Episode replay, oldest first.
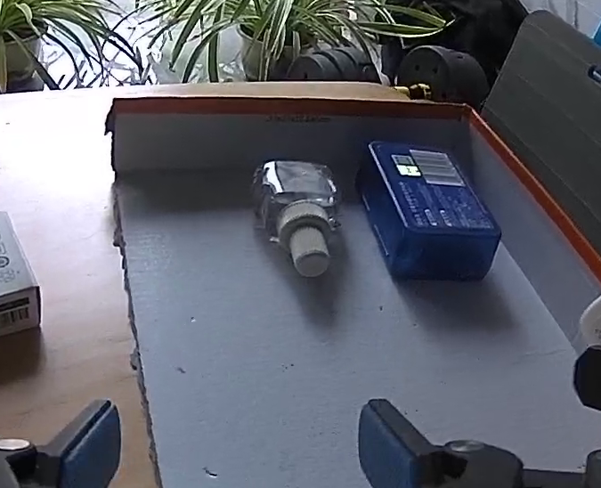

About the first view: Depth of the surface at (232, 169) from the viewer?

About 38.8 cm.

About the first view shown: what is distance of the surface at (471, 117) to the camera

About 41.4 cm.

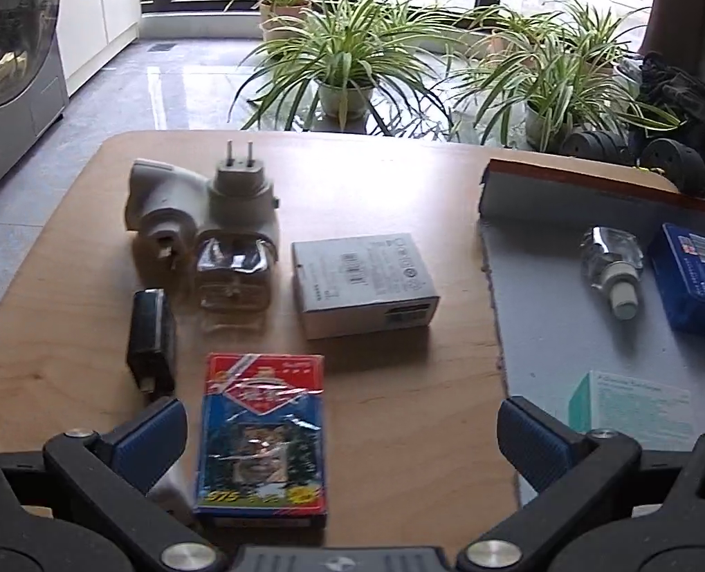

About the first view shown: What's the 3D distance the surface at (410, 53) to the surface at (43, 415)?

About 114.0 cm.

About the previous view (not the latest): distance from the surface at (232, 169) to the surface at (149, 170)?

About 4.9 cm.

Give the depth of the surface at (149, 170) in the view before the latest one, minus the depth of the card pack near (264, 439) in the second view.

15.1 cm.

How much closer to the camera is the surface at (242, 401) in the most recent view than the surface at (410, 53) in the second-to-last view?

101.2 cm.

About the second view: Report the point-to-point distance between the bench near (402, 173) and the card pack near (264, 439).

About 26.6 cm.

